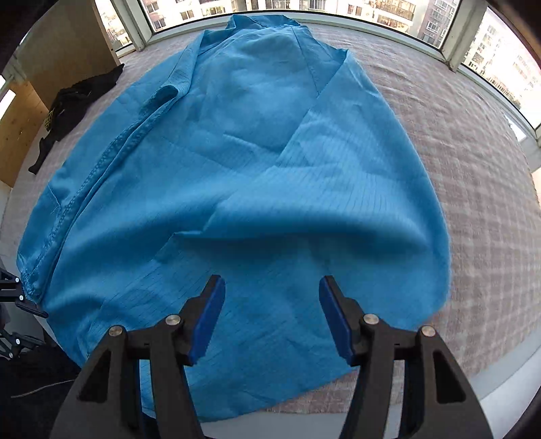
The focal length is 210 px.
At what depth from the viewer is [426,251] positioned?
16.8 cm

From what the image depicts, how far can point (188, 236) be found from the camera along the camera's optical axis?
0.593 ft

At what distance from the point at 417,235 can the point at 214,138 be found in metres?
0.235

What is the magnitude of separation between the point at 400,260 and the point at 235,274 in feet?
0.504

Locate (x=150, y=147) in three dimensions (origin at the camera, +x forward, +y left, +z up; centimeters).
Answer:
(21.6, 15.0, 9.7)

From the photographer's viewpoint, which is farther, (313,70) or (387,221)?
(313,70)

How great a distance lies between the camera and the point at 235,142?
207mm

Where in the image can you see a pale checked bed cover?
(473,189)

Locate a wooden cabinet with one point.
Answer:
(21, 131)

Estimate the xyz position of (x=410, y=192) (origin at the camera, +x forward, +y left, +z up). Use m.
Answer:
(0.181, -0.148, 0.035)

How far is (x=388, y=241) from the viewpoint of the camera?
6.55 inches

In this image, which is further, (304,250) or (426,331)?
(304,250)

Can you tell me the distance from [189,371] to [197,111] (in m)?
0.292

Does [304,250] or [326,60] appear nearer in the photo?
[304,250]

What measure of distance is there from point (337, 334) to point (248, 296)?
9.9 centimetres

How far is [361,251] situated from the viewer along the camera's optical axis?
6.75 inches

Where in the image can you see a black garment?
[77, 101]

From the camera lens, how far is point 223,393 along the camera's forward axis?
141 mm

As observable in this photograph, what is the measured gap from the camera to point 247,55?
0.248 metres

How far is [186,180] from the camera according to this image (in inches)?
7.69
